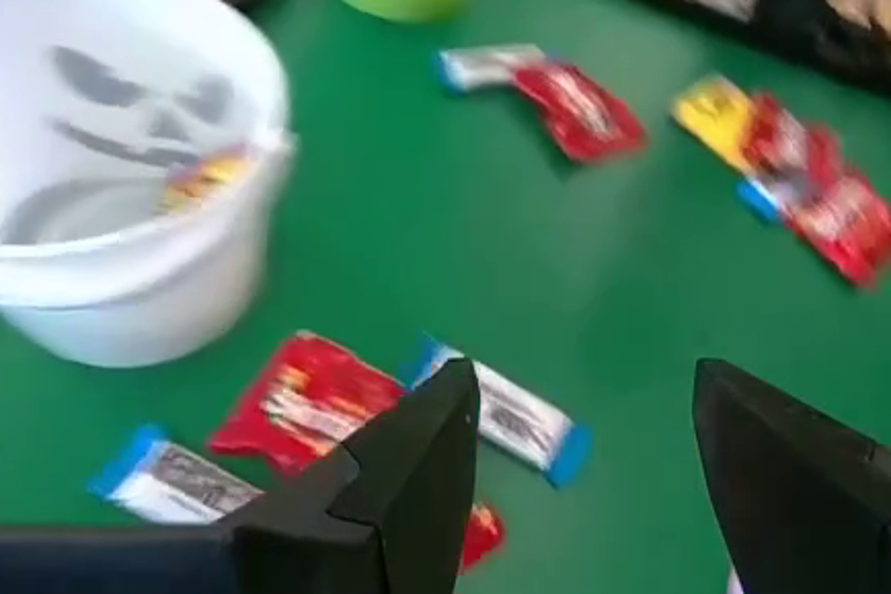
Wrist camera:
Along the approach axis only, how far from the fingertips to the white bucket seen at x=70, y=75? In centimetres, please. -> 21.4 centimetres
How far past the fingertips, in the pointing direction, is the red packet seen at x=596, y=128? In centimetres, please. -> 35.7 centimetres
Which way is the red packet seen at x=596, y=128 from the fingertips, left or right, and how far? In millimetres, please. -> 30 millimetres right
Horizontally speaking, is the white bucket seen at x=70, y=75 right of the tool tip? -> No
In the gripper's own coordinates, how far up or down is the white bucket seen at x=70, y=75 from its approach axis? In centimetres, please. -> 4.0 centimetres up
